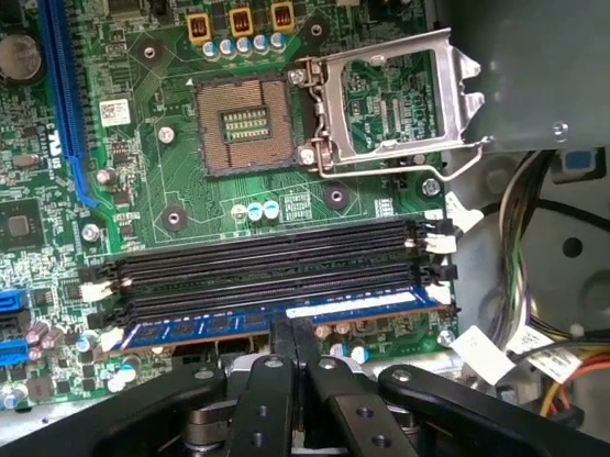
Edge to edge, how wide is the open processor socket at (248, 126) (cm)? It's about 4.0 centimeters across.
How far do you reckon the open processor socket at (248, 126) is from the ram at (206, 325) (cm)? They're about 9.0 centimeters apart.
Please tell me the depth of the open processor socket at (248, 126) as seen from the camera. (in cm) I'd estimate 19.6 centimeters.
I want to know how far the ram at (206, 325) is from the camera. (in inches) I'd estimate 7.5 inches.
